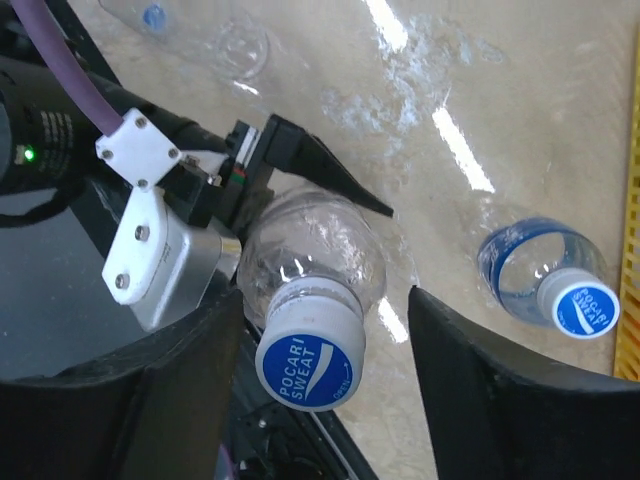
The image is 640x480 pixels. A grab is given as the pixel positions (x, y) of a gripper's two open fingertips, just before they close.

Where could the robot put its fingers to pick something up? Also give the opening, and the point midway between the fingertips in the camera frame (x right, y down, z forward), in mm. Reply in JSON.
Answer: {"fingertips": [[537, 350], [587, 224]], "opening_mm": 75, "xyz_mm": [127, 24, 212]}

